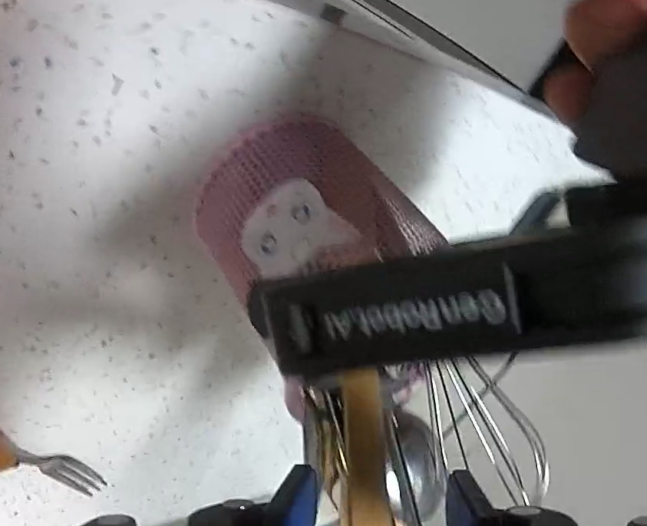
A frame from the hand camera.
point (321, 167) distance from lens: 22.7 cm
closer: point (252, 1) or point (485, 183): point (252, 1)
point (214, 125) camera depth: 22.3 cm
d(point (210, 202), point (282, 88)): 5.5 cm
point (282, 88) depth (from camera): 22.8 cm
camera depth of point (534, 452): 38.0 cm
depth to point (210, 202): 23.8 cm
